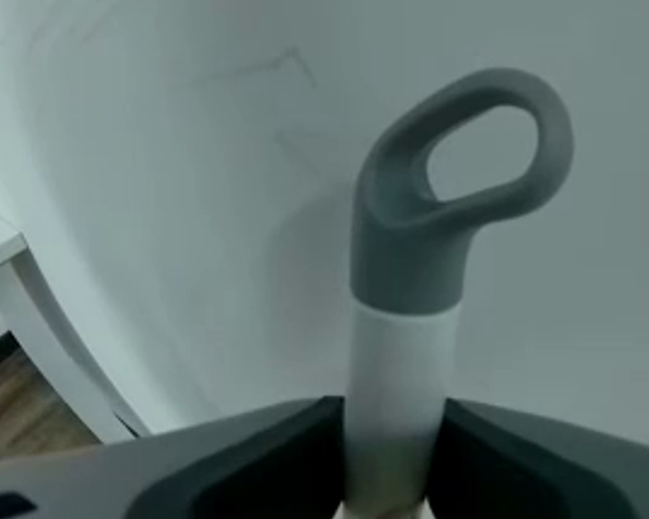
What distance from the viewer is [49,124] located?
20.9cm

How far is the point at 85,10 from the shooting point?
0.15 m

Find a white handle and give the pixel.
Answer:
[392, 404]

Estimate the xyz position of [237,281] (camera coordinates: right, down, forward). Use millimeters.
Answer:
(-41, 11, 174)

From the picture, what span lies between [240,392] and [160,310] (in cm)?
7.3

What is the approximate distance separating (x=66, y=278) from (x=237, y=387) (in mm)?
226

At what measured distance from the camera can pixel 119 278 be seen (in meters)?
0.25

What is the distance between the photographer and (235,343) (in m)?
0.20

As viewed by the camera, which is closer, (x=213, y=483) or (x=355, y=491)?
(x=213, y=483)

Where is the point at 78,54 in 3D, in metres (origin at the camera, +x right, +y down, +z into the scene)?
(-0.137, -0.105, 0.164)

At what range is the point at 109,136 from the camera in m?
0.18

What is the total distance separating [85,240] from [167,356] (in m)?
0.10

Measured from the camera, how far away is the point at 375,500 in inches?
3.72

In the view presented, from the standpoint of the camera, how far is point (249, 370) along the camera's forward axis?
210mm

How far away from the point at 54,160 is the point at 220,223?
0.558 ft

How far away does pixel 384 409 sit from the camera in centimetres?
8.2
